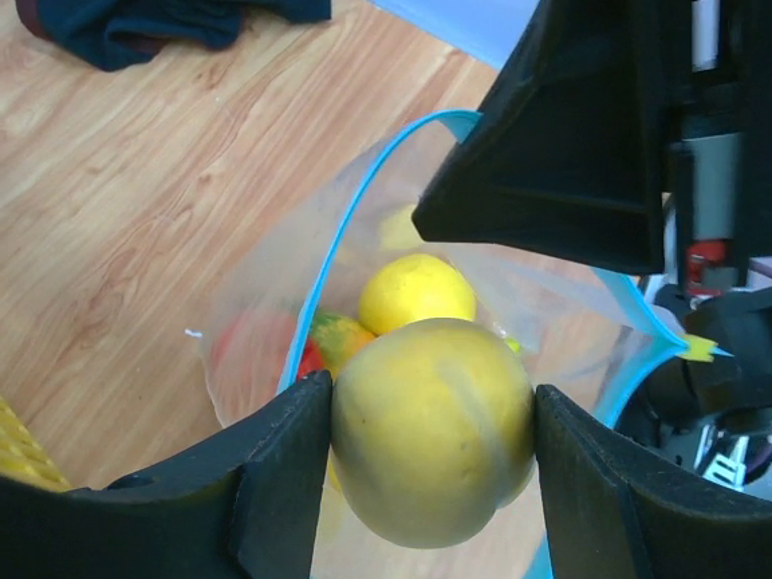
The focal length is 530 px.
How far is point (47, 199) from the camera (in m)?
0.40
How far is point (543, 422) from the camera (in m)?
0.13
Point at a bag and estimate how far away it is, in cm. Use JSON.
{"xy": [499, 563], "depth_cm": 37.3}
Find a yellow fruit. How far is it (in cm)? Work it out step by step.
Pixel: (433, 402)
Endpoints: (432, 319), (432, 547)
Span in pixels = 547 − 319 = 228 px
Real span ≈ 5.9 cm
Distance from the camera = focal length × real span / span in pixels = 530 × 5.9 / 228 = 13.7 cm
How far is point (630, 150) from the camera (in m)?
0.12
